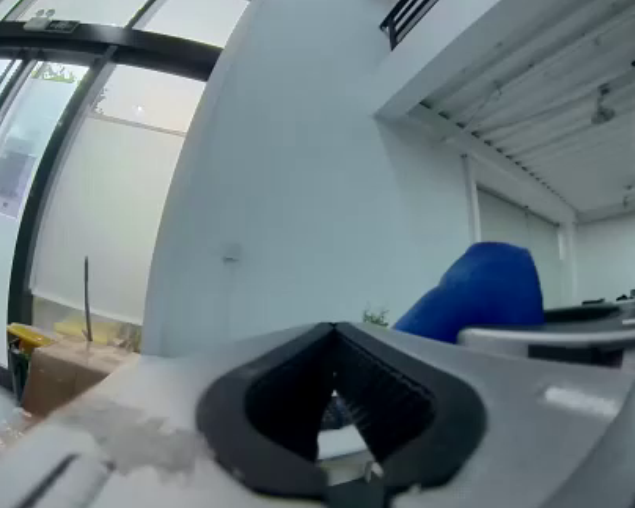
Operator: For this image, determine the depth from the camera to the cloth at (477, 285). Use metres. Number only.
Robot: 0.128
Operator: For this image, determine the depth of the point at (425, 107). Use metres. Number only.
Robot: 1.604
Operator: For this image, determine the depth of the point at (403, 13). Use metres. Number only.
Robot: 1.317
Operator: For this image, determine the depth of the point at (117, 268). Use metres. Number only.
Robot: 1.175
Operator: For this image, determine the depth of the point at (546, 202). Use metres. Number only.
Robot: 2.481
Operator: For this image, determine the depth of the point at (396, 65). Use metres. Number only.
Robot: 1.195
